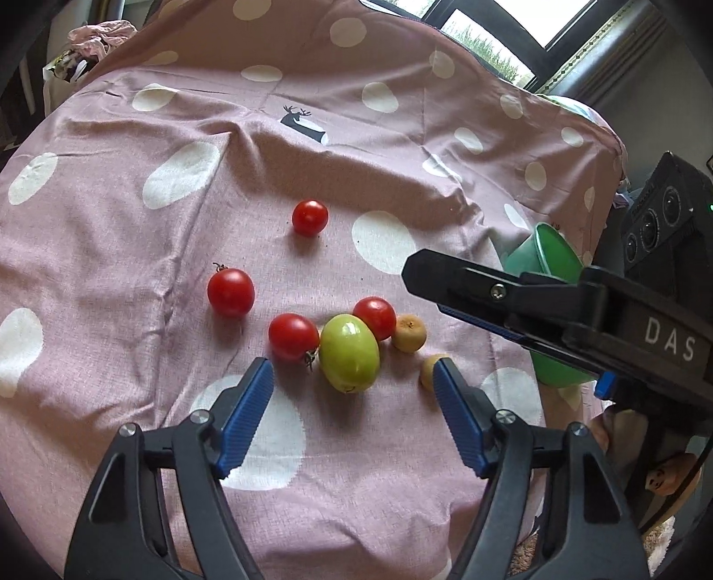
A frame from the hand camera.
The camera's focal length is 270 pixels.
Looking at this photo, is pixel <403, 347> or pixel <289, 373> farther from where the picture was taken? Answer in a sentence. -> Between pixel <403, 347> and pixel <289, 373>, the one lying at greater depth is pixel <403, 347>.
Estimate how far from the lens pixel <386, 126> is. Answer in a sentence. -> From the lens, pixel <386, 126> is about 13.7 inches away.
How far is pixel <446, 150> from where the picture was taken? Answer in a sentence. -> Pixel <446, 150> lies at roughly 14.9 inches from the camera.
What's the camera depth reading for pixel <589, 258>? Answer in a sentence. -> Seen from the camera, pixel <589, 258> lies at a depth of 21.3 inches.
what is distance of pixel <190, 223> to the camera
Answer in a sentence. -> Pixel <190, 223> lies at roughly 5.3 inches from the camera.
